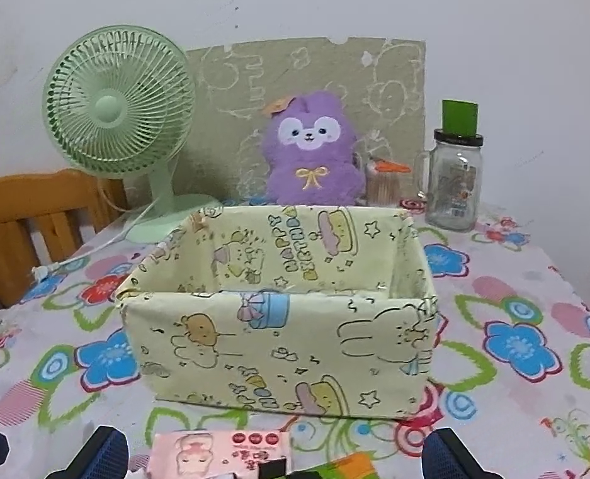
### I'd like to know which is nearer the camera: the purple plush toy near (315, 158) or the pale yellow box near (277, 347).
pale yellow box

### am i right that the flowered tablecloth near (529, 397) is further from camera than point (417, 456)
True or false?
true

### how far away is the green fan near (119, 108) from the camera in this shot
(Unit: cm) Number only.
43.3

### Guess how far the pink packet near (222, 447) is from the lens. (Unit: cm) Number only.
21.4

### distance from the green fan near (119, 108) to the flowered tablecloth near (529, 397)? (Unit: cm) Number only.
52.6

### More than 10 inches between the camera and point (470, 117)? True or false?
true

